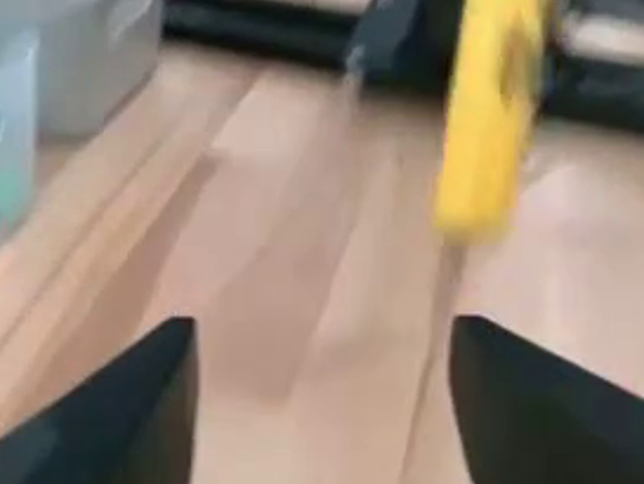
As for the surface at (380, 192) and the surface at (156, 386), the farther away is the surface at (380, 192).
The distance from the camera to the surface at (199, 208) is 38.2 cm.
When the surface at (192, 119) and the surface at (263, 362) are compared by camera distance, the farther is the surface at (192, 119).
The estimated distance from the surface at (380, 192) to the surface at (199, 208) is 9.7 cm.
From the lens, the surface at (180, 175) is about 40.2 cm away.
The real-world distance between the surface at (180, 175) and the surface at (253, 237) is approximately 6.2 cm.
